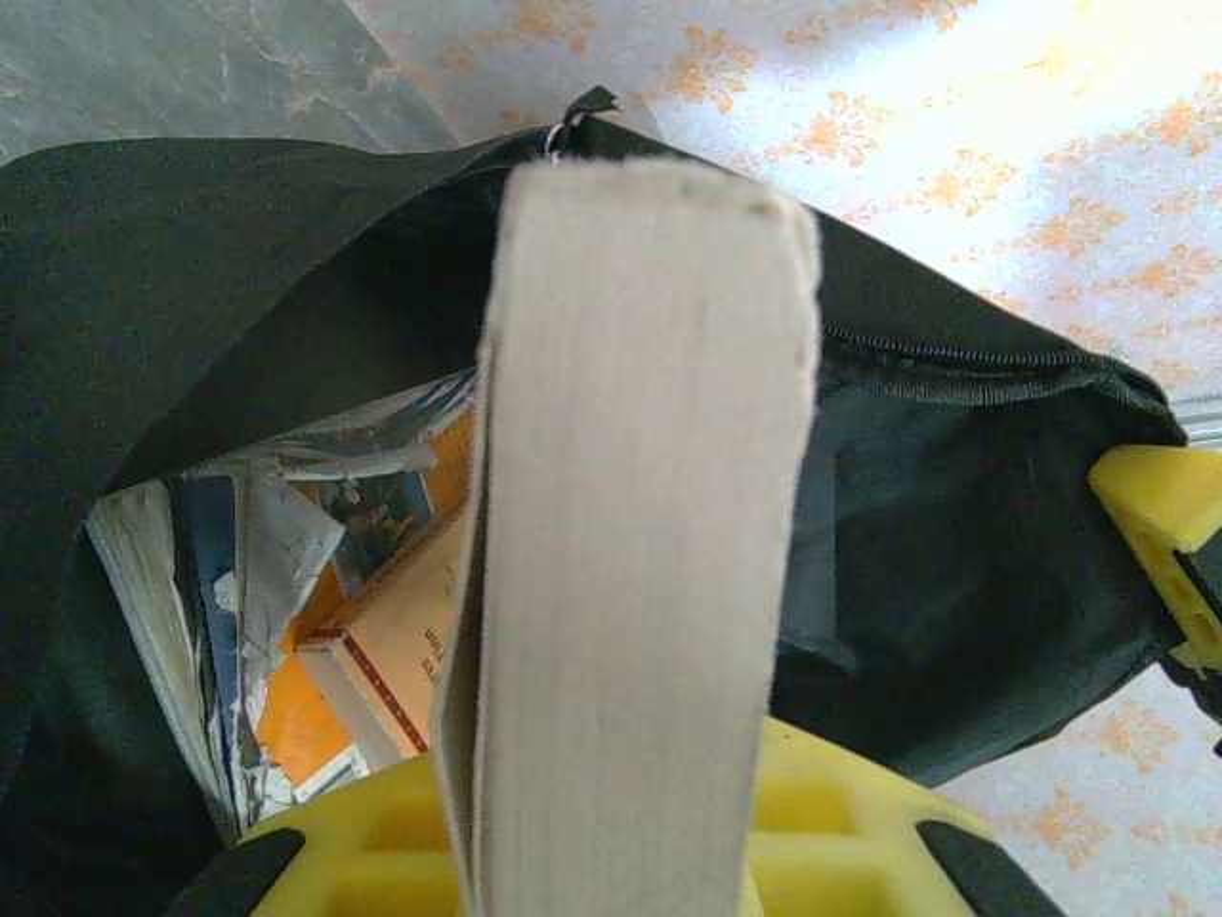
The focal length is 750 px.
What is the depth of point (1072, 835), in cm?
59.5
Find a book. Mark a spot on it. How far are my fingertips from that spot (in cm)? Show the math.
Where the fingertips would meet: at (611, 738), depth ≈ 9.4 cm
Book: at (652, 348), depth ≈ 4.4 cm
Forward = object depth − fingertip depth = 4.4 − 9.4 = -5.0 cm
Right of the fingertips ≈ 0.2 cm
Down from the fingertips ≈ -4.1 cm
Straight-line distance = √(forward² + right² + down²) = √((-5.0)² + 0.2² + (-4.1)²) = 6.5 cm
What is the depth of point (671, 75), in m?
0.43
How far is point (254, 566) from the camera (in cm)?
22.3
